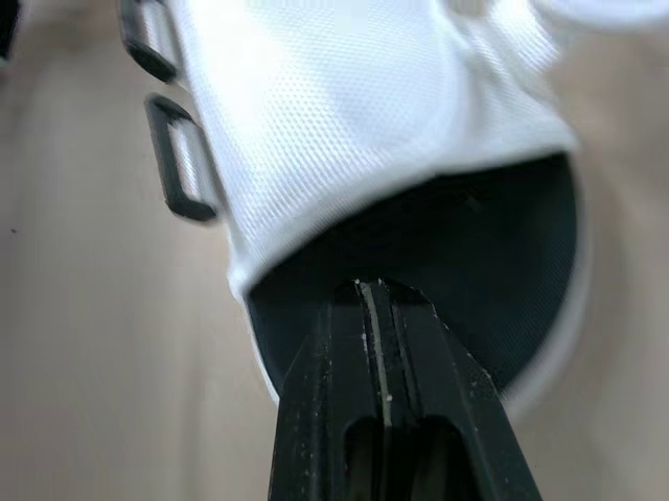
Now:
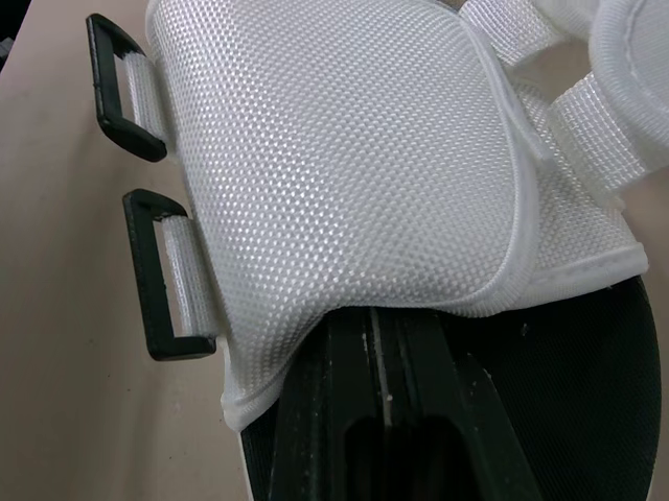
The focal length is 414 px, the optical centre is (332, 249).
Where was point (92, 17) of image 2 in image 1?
out of view
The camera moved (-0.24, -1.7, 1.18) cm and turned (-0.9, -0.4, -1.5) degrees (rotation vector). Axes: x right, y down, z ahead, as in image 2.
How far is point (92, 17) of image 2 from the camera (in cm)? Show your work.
Match in image 1: out of view, so can't triangulate
Estimated depth ≈ 8.5 cm
